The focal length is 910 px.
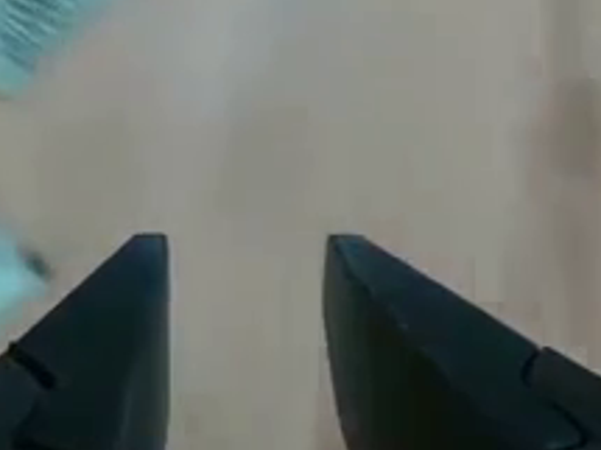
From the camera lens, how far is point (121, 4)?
25.1 centimetres

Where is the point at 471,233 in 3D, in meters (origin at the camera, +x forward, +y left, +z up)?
(0.239, -0.042, -0.002)

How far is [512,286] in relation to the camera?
234 mm

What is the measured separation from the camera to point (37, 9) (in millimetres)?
238

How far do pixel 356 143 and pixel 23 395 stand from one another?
0.605ft

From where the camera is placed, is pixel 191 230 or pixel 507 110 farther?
pixel 507 110

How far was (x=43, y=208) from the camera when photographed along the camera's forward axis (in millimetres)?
221

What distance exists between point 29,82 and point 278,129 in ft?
0.22

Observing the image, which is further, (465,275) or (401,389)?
(465,275)

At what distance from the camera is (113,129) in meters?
0.23

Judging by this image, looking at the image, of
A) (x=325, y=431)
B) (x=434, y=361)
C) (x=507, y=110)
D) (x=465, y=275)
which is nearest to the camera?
(x=434, y=361)

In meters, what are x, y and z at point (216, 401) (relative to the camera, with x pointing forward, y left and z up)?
(0.210, 0.020, -0.039)

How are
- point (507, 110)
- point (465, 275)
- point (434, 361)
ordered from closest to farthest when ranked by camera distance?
point (434, 361) < point (465, 275) < point (507, 110)

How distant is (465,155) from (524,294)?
40mm

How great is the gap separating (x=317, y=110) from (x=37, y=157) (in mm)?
75

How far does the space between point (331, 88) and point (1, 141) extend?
9.0cm

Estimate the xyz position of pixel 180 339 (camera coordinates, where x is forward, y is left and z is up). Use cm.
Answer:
(21.4, 2.8, -2.6)

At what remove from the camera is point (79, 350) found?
0.07 m

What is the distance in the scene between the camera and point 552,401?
0.234 feet

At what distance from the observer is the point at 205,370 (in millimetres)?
212

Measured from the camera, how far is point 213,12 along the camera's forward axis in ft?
0.84

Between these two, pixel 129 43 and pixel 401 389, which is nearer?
pixel 401 389
